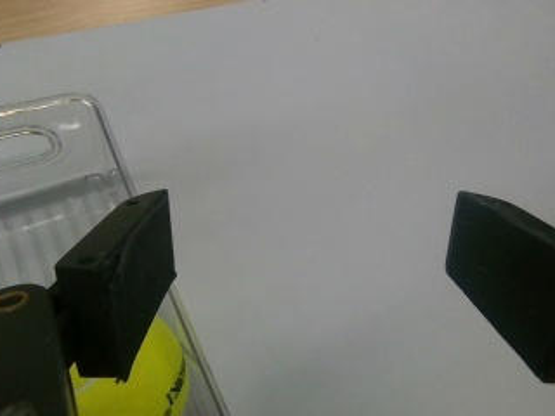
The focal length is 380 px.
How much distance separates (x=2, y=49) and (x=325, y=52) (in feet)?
0.783

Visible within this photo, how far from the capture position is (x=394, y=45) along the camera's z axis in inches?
13.83

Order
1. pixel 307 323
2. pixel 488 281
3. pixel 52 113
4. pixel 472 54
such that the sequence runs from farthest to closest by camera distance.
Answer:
1. pixel 472 54
2. pixel 307 323
3. pixel 52 113
4. pixel 488 281

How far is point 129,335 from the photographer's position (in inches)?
2.88

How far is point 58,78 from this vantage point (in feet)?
0.819

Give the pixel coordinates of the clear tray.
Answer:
(0,198)

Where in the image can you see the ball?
(156,382)

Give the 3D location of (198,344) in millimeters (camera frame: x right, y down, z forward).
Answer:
(-45, 78, 215)

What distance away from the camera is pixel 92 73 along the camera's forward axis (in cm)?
25.7

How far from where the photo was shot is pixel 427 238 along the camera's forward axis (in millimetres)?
285

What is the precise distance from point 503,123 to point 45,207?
385 millimetres

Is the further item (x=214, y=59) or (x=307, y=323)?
(x=214, y=59)

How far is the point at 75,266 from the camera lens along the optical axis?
0.065m

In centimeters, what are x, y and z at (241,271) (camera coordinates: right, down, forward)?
(-2.2, 4.0, 23.7)

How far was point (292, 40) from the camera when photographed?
0.318 meters

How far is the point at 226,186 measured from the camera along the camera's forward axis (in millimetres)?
255

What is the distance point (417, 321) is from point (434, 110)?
0.618 ft

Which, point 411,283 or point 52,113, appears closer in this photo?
point 52,113

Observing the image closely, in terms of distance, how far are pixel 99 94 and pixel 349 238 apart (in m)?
0.198
